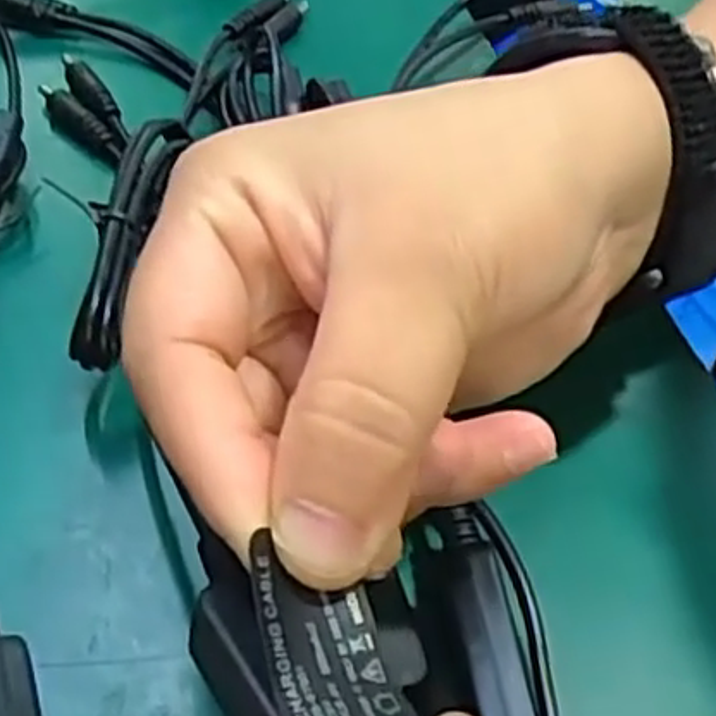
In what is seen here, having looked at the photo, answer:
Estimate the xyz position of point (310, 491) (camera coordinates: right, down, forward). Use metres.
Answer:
(-0.007, 0.019, 0.155)

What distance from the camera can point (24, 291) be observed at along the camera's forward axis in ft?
0.92

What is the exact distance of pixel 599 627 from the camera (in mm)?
234

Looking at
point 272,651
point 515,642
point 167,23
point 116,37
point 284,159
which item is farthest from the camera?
point 167,23

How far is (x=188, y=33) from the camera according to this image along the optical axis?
397 millimetres

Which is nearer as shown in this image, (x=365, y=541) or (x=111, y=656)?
(x=365, y=541)

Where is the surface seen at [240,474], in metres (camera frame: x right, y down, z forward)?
(-0.018, 0.017, 0.160)

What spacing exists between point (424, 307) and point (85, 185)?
187mm

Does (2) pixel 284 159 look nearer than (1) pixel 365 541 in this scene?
No

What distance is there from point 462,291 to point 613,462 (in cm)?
10.6

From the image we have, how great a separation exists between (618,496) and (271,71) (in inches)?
6.69

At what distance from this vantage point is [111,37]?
35.0 centimetres

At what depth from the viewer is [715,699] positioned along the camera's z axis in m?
0.23

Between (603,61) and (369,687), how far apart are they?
0.13m

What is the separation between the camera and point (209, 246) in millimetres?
171

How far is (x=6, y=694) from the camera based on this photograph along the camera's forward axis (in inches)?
7.35

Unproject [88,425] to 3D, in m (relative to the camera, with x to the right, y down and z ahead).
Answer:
(-0.065, 0.016, 0.258)

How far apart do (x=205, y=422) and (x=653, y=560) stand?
0.12 meters

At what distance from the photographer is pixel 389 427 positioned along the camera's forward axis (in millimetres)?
155

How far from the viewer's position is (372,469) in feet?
0.51

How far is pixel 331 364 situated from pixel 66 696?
0.319 feet

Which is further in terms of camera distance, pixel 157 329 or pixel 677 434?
pixel 677 434

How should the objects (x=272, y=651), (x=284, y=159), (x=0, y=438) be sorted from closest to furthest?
(x=272, y=651)
(x=284, y=159)
(x=0, y=438)
